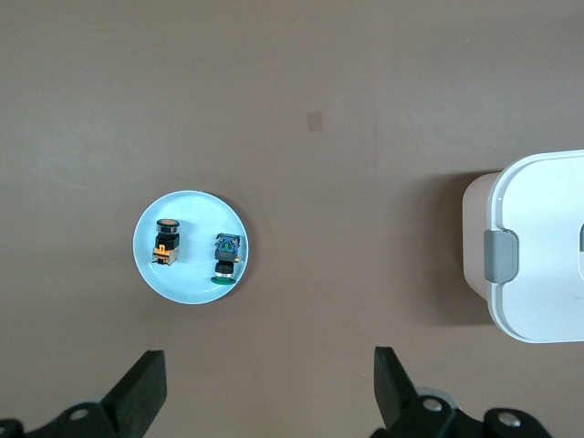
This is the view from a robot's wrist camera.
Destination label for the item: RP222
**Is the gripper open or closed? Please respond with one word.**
Open

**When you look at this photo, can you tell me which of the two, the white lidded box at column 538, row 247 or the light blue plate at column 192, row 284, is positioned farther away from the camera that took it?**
light blue plate

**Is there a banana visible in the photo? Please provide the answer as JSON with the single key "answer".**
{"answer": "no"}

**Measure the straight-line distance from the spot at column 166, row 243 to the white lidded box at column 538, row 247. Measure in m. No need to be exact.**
0.51

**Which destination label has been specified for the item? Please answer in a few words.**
Destination label RP222

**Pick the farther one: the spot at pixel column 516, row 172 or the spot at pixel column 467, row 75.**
spot at pixel column 467, row 75

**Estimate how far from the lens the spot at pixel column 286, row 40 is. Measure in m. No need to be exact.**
0.54

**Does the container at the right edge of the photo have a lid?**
Yes, the container has a lid.

